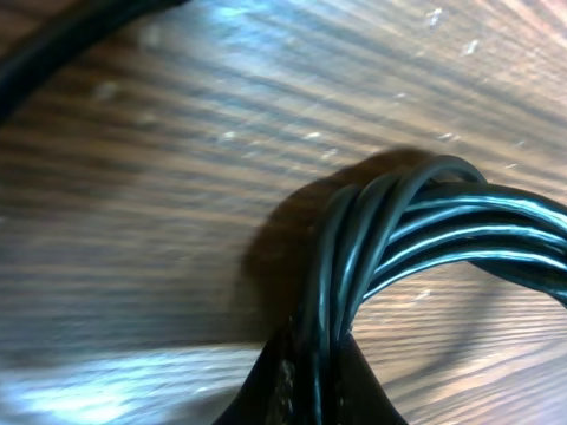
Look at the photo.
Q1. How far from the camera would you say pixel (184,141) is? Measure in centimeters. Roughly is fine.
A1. In this image, the depth of pixel (184,141) is roughly 7 cm.

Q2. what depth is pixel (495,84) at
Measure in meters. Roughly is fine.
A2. Pixel (495,84) appears at a camera distance of 0.09 m.

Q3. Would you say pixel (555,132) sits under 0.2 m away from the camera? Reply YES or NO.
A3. YES

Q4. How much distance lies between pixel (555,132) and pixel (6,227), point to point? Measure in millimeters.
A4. A straight line from pixel (555,132) to pixel (6,227) would be 131 mm long.

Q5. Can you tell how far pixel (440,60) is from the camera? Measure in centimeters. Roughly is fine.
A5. From the viewpoint of this photo, pixel (440,60) is 8 cm away.

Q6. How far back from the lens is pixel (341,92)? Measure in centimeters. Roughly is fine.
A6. The range from the camera to pixel (341,92) is 7 cm.

